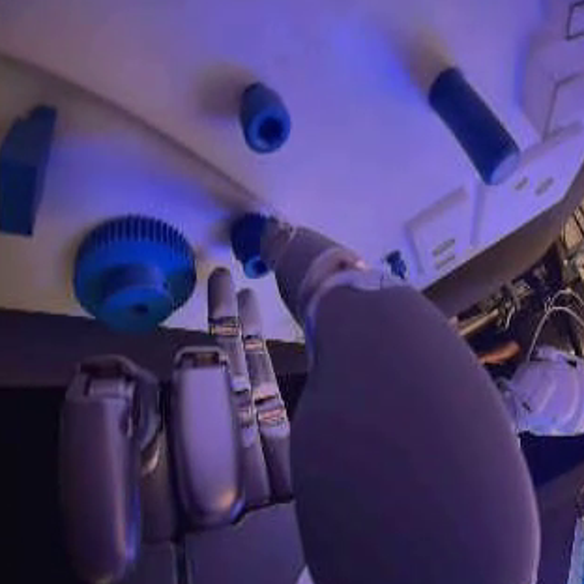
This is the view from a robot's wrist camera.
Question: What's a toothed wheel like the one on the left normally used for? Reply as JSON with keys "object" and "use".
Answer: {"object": "gear", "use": "transmitting rotation and torque between shafts"}

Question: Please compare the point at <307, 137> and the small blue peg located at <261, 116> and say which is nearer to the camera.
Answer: the small blue peg located at <261, 116>

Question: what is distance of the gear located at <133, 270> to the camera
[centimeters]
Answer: 10.0 cm

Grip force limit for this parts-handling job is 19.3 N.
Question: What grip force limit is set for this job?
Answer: The grip force limit is set to 19.3 N.

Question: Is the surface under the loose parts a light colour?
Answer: Yes, the surface under the parts is white, tinted by the purple-blue lighting.

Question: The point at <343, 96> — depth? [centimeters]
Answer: 8.0 cm

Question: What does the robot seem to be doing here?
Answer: It seems to be picking up or handling a small blue part from a white surface.

